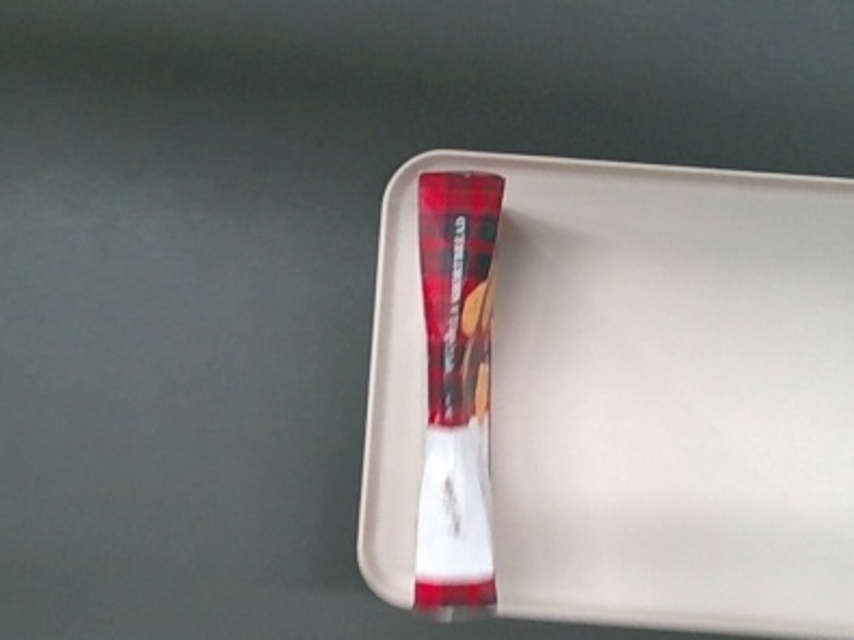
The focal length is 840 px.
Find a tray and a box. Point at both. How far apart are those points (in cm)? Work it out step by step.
Tray: pixel (766, 392), depth ≈ 47.4 cm
Box: pixel (457, 388), depth ≈ 38.3 cm
Difference in the image plane ≈ 18.4 cm
Depth difference = 47.4 - 38.3 = 9.1 cm
Straight-line distance = sqrt(difference in the image plane^2 + depth difference^2) = sqrt(18.4^2 + 9.1^2) = 20.5 cm
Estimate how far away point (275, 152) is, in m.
0.479
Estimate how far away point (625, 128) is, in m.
0.469
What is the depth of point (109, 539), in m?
0.499
